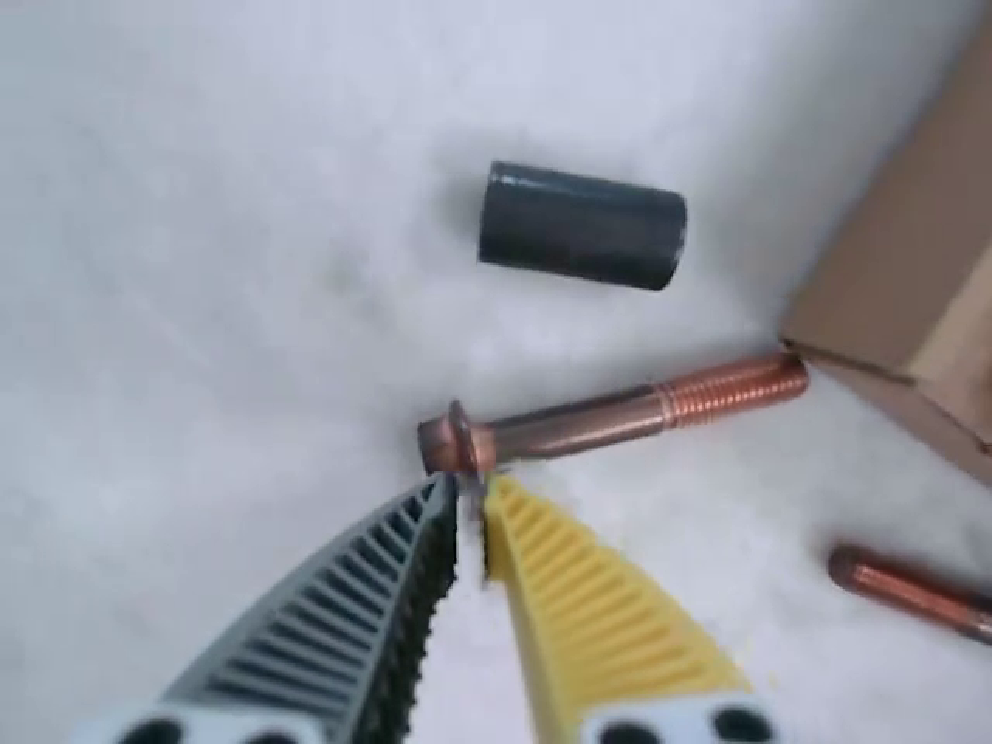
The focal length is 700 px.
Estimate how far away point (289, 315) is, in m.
0.134
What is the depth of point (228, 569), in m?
0.142
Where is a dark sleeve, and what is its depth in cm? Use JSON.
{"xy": [582, 225], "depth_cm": 11.7}
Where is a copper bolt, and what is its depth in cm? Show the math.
Location: (614, 422)
Edges: (420, 444), (808, 383)
Size in the image = sqrt((808 - 420)^2 + (444 - 383)^2) = 393 px
True size ≈ 7.6 cm
Depth = focal length * true size / size in the image = 700 * 7.6 / 393 = 13.5 cm
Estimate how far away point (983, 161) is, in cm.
11.1
